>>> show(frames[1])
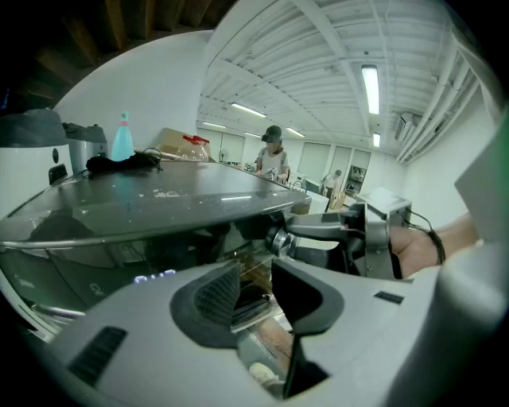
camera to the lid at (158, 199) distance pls 11.8 cm
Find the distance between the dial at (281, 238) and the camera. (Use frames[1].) 17.0 cm
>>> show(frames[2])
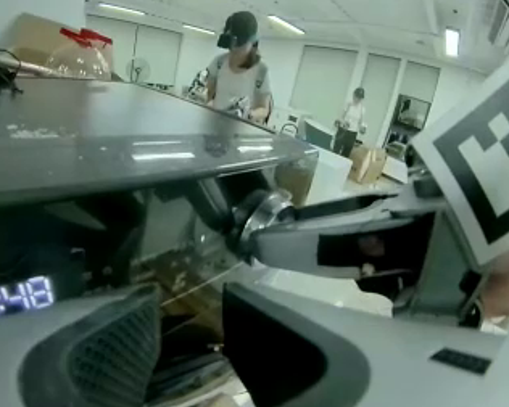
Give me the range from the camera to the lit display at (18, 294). 7.5 cm
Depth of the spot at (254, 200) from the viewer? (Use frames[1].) 16.6 cm
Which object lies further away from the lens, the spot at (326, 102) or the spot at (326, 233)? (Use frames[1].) the spot at (326, 102)
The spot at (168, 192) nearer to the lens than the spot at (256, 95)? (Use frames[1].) yes
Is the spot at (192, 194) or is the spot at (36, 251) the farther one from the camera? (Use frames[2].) the spot at (192, 194)
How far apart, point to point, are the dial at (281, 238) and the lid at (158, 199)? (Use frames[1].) 16.9 cm
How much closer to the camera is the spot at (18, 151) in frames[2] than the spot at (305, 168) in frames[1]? 542.9 cm
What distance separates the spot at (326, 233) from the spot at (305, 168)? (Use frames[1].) 608.3 cm
